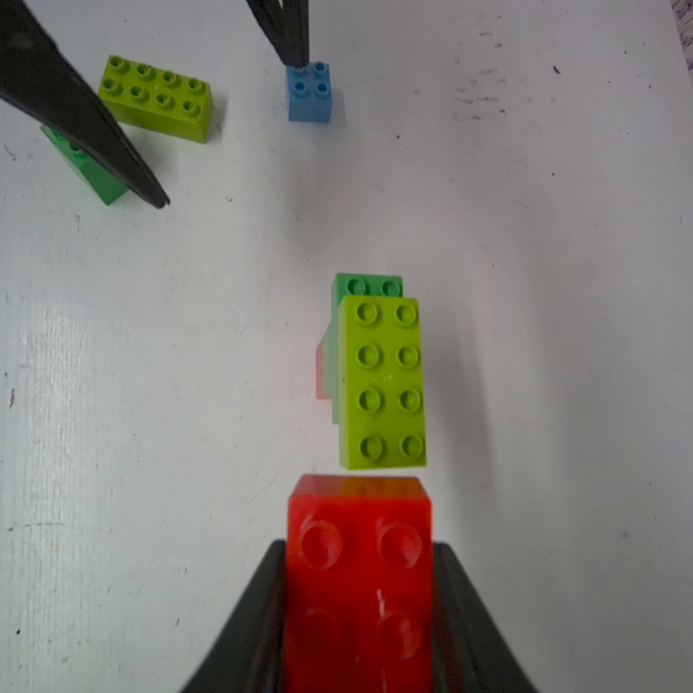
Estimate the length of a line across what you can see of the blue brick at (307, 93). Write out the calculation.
Real size ≈ 3.1 cm
Endpoints: (287, 94), (331, 92)
Apparent size = sqrt((331 - 287)^2 + (94 - 92)^2) = 44 px
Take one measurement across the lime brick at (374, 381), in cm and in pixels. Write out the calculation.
Real size ≈ 3.4 cm
Endpoints: (337, 383), (421, 379)
Apparent size = sqrt((421 - 337)^2 + (383 - 379)^2) = 84 px
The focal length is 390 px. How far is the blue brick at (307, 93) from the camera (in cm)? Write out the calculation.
Distance from the camera = focal length * real size / apparent size = 390 * 3.1 / 44 = 27.5 cm
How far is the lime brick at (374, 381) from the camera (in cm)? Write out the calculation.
Distance from the camera = focal length * real size / apparent size = 390 * 3.4 / 84 = 15.8 cm
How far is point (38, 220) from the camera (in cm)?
24.5
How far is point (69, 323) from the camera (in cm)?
23.8
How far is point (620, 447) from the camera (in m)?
0.305
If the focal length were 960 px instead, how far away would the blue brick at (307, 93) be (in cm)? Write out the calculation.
Distance from the camera = focal length * real size / apparent size = 960 * 3.1 / 44 = 67.6 cm
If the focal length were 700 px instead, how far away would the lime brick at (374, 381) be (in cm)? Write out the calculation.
Distance from the camera = focal length * real size / apparent size = 700 * 3.4 / 84 = 28.3 cm
